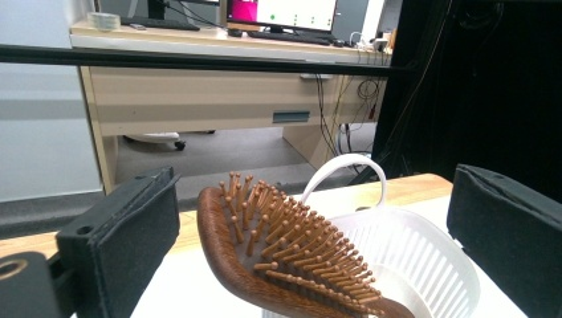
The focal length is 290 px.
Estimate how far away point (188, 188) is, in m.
1.49
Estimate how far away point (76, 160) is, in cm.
118.6
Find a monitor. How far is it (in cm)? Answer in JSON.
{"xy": [277, 15], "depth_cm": 156.4}
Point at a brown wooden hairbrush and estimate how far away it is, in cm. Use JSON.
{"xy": [285, 261], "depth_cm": 13.6}
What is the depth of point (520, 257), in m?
0.07
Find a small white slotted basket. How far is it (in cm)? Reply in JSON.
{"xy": [420, 265], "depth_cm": 26.6}
